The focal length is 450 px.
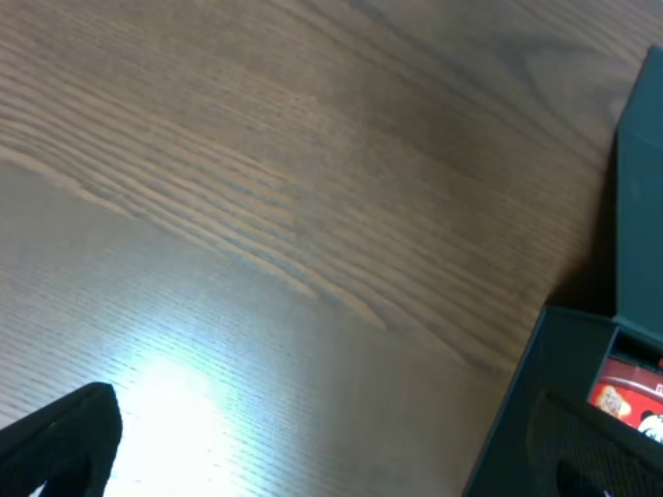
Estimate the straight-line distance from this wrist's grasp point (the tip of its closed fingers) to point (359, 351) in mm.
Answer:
275

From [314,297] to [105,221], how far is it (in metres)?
0.173

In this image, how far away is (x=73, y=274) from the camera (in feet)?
1.118

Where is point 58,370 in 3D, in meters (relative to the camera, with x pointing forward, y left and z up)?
(0.340, 0.212, -0.095)

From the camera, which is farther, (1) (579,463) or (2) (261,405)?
(2) (261,405)

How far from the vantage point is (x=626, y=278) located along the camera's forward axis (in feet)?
1.035

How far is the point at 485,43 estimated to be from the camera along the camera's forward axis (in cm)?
37.3

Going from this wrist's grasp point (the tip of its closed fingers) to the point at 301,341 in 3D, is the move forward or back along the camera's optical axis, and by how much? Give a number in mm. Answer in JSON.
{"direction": "forward", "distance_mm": 264}

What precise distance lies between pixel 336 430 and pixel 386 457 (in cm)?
4.8

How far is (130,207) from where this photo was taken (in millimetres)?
345

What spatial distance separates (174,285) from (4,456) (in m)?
0.296

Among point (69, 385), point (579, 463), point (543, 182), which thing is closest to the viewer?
point (579, 463)

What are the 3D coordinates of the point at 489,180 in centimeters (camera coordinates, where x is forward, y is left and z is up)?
(37.4, -13.1, 5.7)

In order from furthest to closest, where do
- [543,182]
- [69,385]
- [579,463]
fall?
1. [543,182]
2. [69,385]
3. [579,463]

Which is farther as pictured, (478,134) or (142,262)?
(478,134)

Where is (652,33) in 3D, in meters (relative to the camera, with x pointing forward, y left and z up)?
(0.388, -0.276, 0.185)

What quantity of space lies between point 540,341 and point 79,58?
42.9 centimetres

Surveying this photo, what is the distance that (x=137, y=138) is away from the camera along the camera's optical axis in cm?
34.5

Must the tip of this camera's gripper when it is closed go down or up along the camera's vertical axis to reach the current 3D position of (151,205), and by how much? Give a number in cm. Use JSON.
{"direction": "up", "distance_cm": 6.8}

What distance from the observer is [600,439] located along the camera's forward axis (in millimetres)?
72

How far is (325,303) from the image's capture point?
1.184 feet

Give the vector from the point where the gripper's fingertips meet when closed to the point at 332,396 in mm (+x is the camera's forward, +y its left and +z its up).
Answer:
(267, -4, -86)

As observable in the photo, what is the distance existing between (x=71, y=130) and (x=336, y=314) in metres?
0.251

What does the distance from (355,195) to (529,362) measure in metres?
0.198

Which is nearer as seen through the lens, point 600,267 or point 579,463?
point 579,463

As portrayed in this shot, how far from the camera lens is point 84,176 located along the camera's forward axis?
34.1cm

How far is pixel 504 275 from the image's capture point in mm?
376
